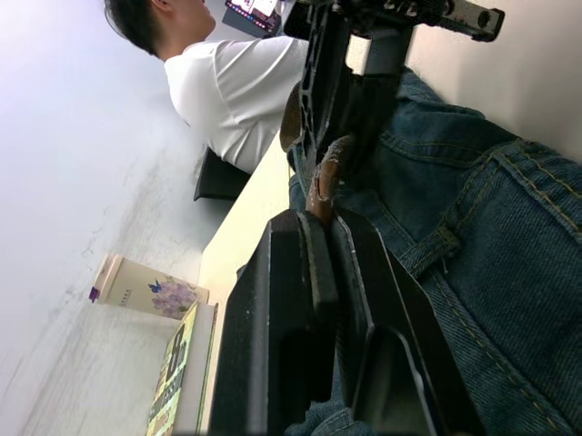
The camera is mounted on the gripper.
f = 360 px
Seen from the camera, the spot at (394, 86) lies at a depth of 6.5 in.
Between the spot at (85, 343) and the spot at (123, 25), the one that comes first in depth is the spot at (85, 343).
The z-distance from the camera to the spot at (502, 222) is 5.9 in.
